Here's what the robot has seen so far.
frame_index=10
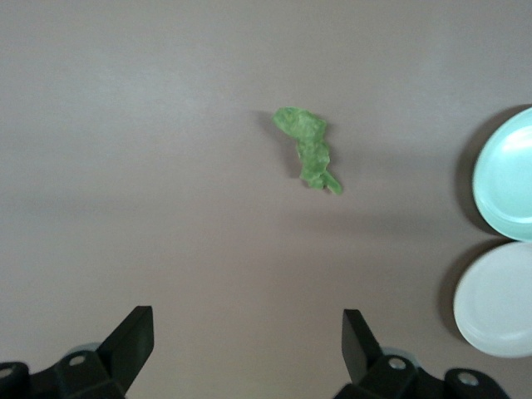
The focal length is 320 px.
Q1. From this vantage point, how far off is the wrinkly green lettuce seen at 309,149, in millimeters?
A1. 418

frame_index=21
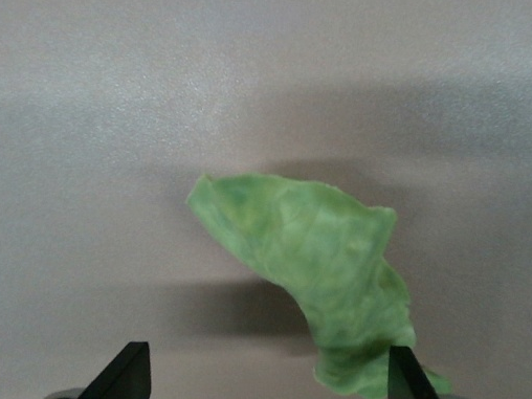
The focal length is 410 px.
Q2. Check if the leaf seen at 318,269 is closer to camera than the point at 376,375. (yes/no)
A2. yes

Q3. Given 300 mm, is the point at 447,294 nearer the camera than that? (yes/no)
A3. yes

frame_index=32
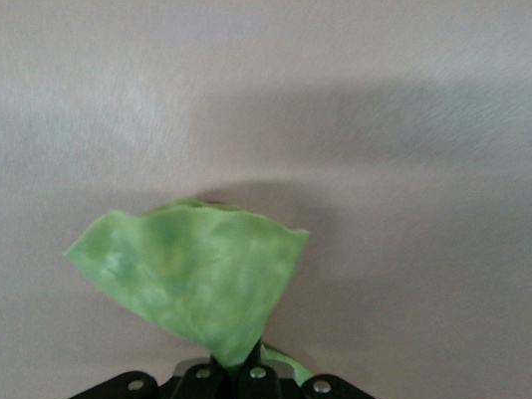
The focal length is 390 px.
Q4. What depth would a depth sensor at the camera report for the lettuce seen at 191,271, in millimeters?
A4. 128

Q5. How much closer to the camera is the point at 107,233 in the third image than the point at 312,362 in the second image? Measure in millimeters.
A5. 57

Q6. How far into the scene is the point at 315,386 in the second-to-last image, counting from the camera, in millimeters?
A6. 197

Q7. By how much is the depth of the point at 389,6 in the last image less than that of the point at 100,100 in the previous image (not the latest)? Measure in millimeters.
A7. 29

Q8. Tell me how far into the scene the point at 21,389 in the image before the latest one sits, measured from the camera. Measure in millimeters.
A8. 208

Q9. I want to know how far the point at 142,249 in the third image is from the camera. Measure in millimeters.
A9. 131

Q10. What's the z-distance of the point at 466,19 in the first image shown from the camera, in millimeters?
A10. 428

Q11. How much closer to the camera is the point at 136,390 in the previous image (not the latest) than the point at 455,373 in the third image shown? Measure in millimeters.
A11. 37

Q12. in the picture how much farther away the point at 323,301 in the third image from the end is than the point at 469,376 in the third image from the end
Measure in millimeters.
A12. 431

